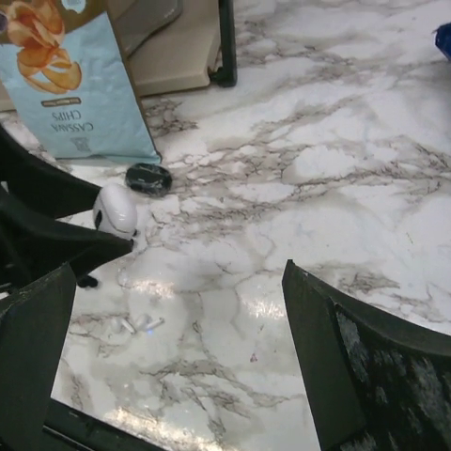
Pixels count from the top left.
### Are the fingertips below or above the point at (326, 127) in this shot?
below

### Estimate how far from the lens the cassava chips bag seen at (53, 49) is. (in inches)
16.3 inches

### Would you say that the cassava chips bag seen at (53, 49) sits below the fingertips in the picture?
no

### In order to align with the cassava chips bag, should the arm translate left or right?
left

